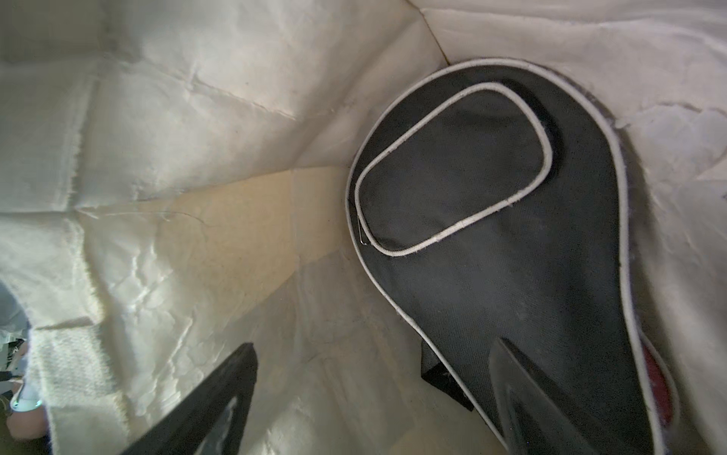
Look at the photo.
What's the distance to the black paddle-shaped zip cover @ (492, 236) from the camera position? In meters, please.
Depth: 0.184 m.
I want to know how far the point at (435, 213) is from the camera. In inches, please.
I'd estimate 8.1 in.
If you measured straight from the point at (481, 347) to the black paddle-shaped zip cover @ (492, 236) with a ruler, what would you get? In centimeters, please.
~7.8 cm
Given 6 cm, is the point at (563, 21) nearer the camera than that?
no
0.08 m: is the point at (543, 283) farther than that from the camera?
yes
